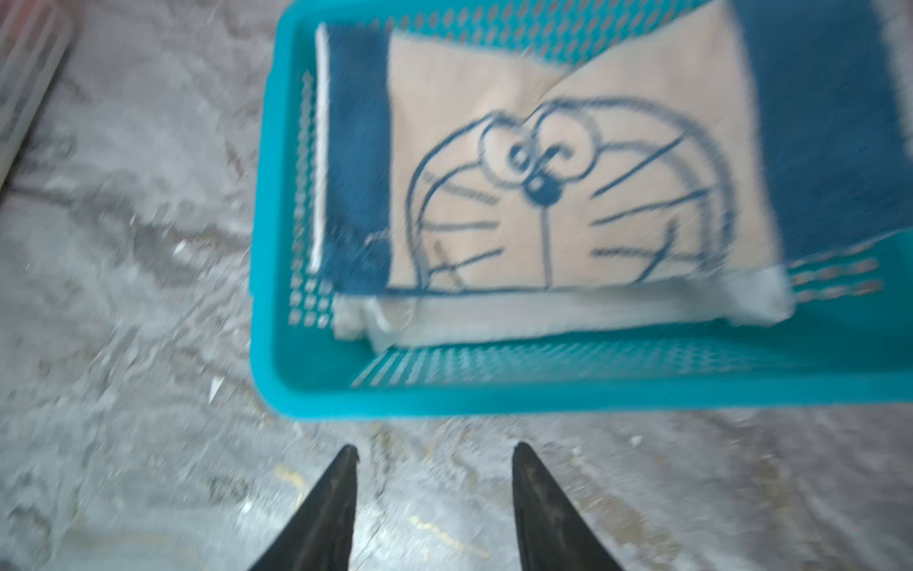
Checking alignment with the teal basket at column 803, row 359: does the arm go left or right? right
In the end effector's frame, what displacement reaches the Doraemon towel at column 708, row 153 (mm)? right 177 millimetres, up 64 millimetres, forward 151 millimetres
how far ahead of the gripper tips is the teal basket along its axis
Report lengths in mm. 80 millimetres
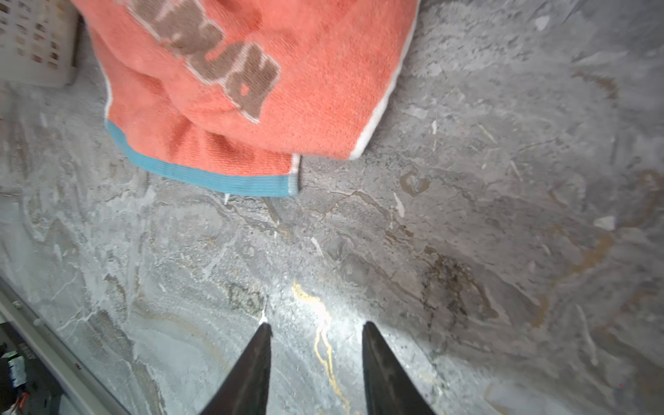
Checking alignment with the blue hem: does the arm go left or right? left
how far ahead of the gripper tips is the blue hem along its axis
Report lengths in mm. 93 millimetres
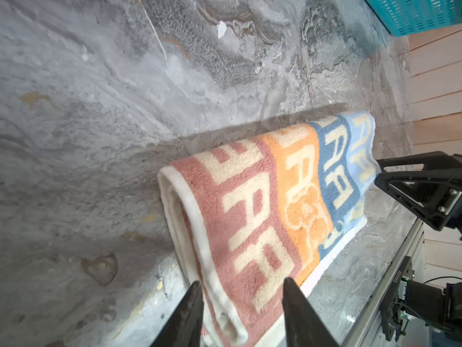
Checking alignment with the towel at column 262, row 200: does the arm go left or right? right
how far ahead of the gripper tips is the towel along its axis
Report lengths in mm. 50 millimetres
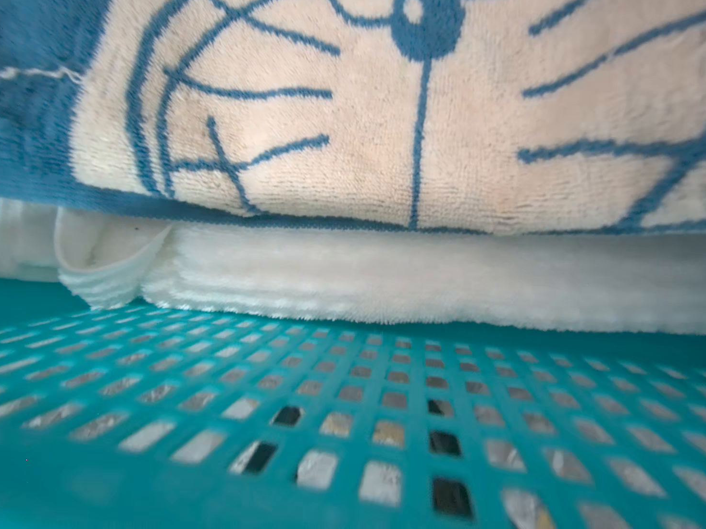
Checking alignment with the Doraemon towel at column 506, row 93: does the arm go left or right? right
how far ahead of the gripper tips is the Doraemon towel along its axis
Report lengths in mm. 40 millimetres
